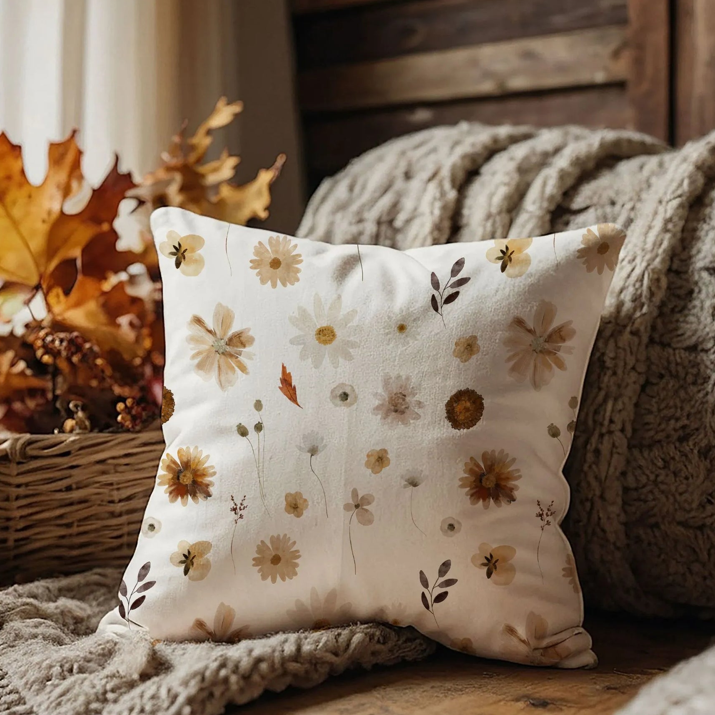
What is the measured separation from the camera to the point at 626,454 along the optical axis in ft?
2.65

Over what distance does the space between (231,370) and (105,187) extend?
1.03 feet

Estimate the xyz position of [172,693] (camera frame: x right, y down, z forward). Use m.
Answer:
(-0.13, 0.23, 0.62)

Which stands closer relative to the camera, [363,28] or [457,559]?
[457,559]

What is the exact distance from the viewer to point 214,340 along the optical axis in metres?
0.76

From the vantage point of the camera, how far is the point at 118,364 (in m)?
0.95

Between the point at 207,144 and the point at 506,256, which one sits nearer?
the point at 506,256

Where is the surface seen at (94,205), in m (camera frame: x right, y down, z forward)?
(-0.28, -0.16, 0.93)

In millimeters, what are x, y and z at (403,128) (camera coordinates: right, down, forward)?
(87, -435, 1653)

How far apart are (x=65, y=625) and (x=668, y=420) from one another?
1.88 ft

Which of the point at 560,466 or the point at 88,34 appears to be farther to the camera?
the point at 88,34

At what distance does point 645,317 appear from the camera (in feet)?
2.65

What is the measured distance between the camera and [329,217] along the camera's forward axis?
3.63 feet

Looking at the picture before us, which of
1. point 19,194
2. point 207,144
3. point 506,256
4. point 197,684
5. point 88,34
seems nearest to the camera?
point 197,684

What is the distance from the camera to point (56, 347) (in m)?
0.90

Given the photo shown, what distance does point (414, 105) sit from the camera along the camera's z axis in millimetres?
1642

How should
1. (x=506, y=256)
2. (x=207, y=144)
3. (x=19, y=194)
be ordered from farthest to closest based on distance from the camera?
1. (x=207, y=144)
2. (x=19, y=194)
3. (x=506, y=256)

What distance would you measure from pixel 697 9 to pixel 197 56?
0.85 metres

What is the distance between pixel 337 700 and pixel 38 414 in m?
0.46

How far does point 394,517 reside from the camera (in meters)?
0.70

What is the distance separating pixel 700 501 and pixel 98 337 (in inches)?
24.0

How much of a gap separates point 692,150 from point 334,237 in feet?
1.37

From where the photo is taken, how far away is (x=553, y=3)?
1.47m
